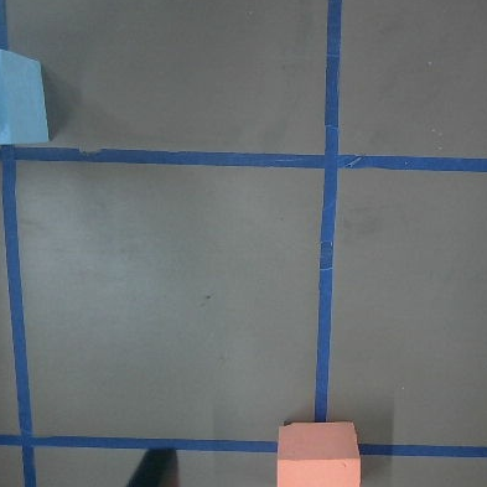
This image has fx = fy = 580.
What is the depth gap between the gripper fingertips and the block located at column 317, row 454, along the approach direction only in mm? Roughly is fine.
249
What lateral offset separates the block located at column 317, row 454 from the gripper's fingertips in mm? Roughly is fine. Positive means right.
-7
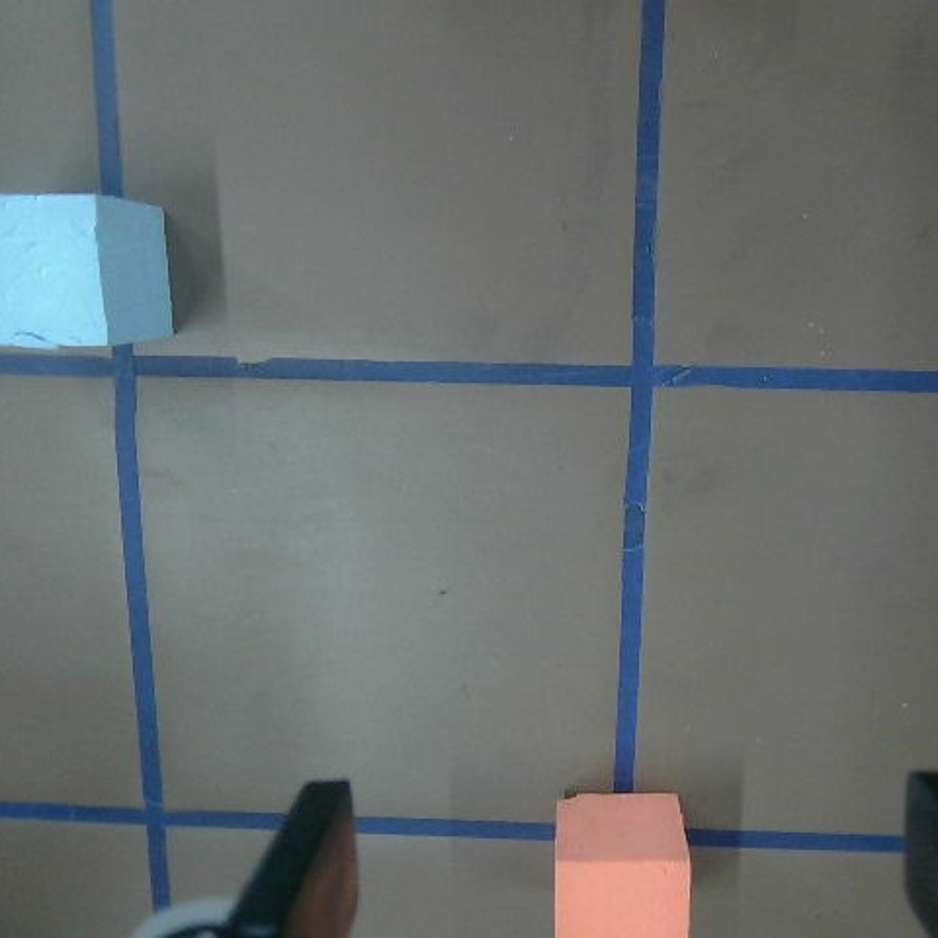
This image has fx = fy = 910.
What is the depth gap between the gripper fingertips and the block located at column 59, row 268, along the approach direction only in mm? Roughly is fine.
213
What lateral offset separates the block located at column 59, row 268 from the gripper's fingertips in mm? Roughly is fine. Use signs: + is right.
-213
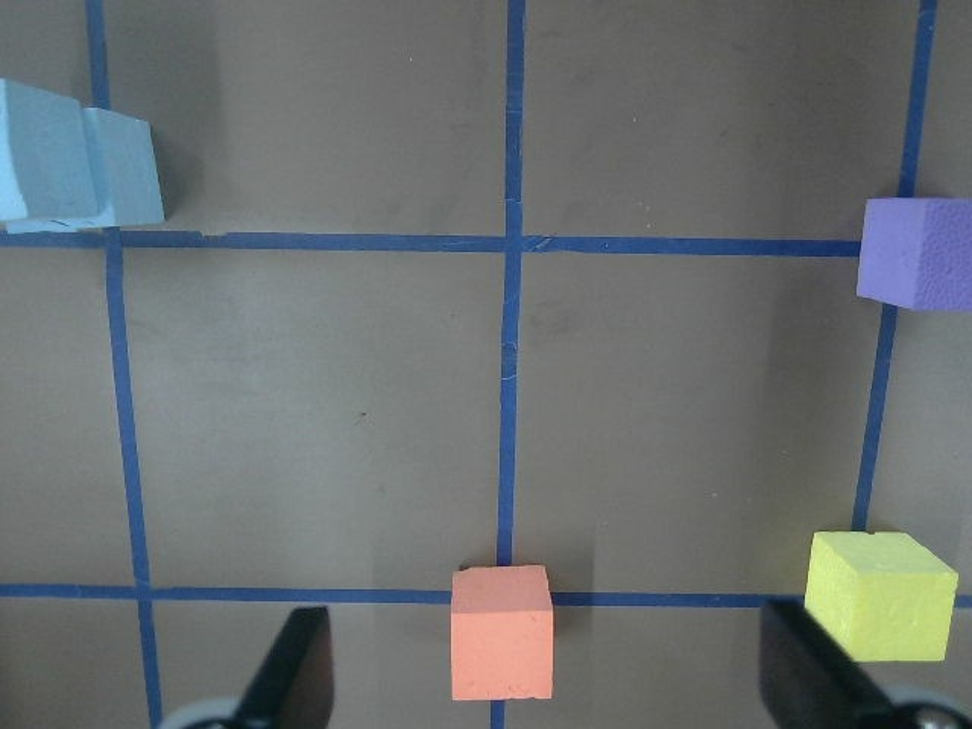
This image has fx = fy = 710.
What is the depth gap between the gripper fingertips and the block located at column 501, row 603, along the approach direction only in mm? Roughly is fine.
249
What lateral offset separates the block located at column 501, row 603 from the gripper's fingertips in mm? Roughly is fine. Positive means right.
-7
